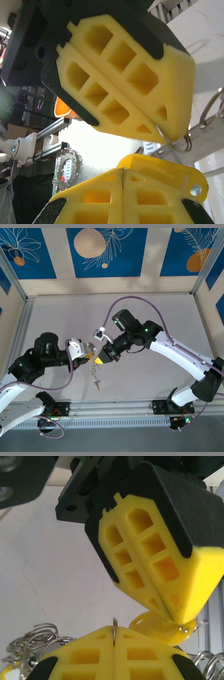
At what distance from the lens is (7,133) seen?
7.614 ft

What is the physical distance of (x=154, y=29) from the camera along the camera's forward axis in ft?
0.210

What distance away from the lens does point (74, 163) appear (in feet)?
2.143

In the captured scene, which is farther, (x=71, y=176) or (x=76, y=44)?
(x=71, y=176)

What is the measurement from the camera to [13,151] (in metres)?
0.902

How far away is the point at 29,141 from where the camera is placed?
3.056 ft

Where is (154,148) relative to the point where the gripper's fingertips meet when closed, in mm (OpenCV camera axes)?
(95, 52, 337)

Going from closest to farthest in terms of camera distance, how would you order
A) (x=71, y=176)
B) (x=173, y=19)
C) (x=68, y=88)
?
(x=68, y=88)
(x=173, y=19)
(x=71, y=176)

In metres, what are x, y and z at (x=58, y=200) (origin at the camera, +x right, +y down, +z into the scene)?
(-0.018, 0.030, 0.063)

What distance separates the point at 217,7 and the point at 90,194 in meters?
0.513

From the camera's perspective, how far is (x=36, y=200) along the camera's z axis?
79.5 centimetres

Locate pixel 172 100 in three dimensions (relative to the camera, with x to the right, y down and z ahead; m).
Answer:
(0.023, -0.004, 0.067)

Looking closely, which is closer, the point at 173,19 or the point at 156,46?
the point at 156,46

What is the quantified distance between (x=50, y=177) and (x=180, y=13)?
79.8 cm

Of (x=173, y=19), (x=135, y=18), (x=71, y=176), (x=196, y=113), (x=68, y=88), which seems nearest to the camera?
(x=135, y=18)

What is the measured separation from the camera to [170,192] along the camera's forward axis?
0.219ft

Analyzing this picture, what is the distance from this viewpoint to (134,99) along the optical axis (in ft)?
0.243

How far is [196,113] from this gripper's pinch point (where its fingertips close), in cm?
33.3

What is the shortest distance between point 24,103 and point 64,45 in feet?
11.270

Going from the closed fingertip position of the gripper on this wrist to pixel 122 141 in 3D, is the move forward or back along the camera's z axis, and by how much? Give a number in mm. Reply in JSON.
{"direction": "forward", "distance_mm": 424}

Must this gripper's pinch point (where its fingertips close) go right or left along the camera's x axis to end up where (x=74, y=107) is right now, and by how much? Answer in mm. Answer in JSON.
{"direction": "left", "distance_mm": 24}

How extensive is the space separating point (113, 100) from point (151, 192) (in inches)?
1.57

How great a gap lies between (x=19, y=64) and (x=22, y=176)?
997 millimetres

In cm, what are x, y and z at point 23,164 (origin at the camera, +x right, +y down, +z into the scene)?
(-42.8, 25.5, 90.6)

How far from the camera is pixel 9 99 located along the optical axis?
247.6 centimetres

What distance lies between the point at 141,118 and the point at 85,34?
40mm

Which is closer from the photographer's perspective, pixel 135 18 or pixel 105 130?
pixel 135 18
